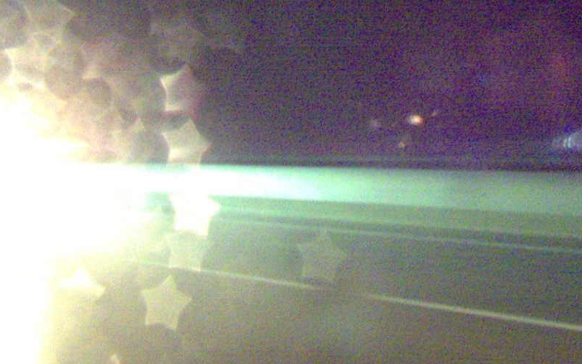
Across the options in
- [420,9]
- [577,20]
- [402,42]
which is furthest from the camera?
[420,9]

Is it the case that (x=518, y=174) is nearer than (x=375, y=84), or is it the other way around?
(x=518, y=174)

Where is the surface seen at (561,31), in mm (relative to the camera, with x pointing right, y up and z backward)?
(14541, 7953, -40409)

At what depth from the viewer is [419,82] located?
4515 cm

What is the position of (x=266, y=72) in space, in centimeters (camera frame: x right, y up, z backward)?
(-184, 789, -5388)

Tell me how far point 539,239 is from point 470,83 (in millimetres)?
33213

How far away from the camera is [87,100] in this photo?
66686 millimetres

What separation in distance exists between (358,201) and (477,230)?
7.31 ft

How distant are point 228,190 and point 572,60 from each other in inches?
1208

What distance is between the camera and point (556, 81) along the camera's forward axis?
40.7m

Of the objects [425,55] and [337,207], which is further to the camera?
[425,55]

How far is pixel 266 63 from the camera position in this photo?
5387cm

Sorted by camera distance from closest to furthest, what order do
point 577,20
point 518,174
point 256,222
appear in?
point 518,174
point 256,222
point 577,20

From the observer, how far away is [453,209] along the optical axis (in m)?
12.1

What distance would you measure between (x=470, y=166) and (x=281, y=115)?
122 ft

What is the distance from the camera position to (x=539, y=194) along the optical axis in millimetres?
11303

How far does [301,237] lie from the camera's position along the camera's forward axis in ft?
35.7

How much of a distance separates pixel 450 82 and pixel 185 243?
3427cm

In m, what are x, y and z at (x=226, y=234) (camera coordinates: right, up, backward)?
(-1.02, -0.81, -11.52)

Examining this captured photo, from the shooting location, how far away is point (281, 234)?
1130 cm

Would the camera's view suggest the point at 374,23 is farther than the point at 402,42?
Yes

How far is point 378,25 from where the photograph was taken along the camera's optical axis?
61690 millimetres

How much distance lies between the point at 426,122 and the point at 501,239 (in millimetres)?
32082
